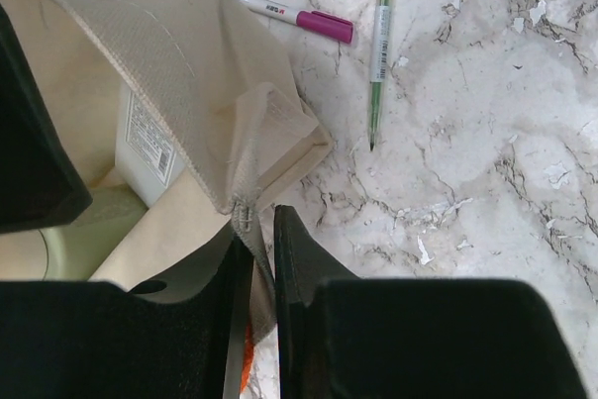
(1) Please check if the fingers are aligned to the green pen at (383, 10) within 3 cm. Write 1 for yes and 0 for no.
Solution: 0
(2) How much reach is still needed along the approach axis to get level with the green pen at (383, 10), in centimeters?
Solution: 15.6
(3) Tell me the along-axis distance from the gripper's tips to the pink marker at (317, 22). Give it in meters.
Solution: 0.166
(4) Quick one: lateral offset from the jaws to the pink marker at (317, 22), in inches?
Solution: 1.2 to the right
